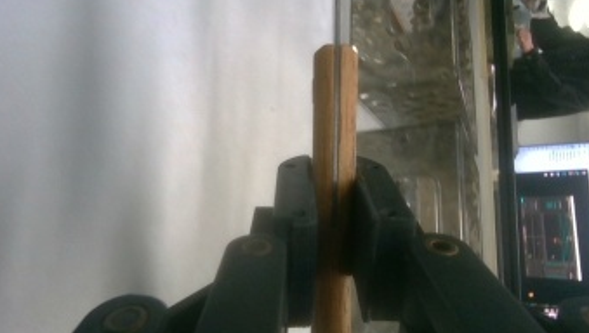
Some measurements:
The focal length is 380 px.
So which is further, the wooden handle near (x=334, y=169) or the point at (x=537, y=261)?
point at (x=537, y=261)
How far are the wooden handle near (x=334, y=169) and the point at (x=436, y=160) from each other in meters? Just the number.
0.166
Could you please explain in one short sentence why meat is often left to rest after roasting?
Resting helps the meat keep its juices when it is cut.
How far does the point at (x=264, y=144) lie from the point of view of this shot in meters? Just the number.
0.177
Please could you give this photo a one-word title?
Gripping
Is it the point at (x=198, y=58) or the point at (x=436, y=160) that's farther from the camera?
point at (x=436, y=160)
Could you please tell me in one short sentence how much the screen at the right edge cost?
I'm sorry, but the photo can't show what the screen cost.
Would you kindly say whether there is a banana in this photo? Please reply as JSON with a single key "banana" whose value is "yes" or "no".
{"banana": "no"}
